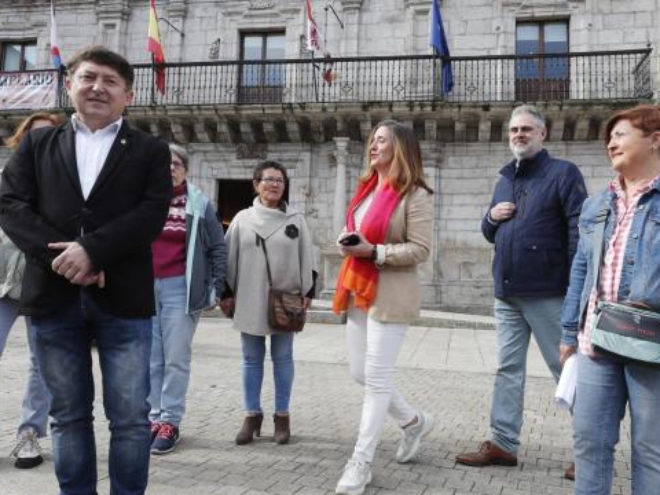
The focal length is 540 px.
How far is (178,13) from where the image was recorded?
15.8 m

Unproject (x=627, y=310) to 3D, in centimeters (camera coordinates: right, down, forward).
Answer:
(108, 23, 196)

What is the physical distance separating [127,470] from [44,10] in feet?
61.8

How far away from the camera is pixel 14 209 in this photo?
2.08 metres

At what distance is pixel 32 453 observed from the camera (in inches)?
117

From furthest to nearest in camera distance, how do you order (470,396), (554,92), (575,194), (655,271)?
1. (554,92)
2. (470,396)
3. (575,194)
4. (655,271)

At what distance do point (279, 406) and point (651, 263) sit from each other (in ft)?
7.86

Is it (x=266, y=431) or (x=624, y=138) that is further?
(x=266, y=431)

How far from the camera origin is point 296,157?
1481 cm

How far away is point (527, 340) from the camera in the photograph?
130 inches

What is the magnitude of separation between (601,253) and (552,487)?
1.41 meters

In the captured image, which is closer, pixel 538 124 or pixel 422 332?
pixel 538 124

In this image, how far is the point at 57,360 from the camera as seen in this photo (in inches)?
82.7

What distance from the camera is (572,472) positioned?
2940 millimetres

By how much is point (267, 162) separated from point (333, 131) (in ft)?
36.0

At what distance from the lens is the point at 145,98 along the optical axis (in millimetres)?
15565

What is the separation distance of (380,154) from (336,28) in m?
13.1

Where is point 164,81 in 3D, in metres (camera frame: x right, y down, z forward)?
(-4.59, -4.59, 15.13)

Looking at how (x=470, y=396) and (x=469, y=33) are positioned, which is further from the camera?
(x=469, y=33)

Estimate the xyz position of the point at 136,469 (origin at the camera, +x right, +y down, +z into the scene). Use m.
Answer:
(-0.74, 0.85, 2.11)

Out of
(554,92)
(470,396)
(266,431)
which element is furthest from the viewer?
(554,92)

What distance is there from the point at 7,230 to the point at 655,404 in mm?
2487

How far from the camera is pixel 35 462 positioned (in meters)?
2.94
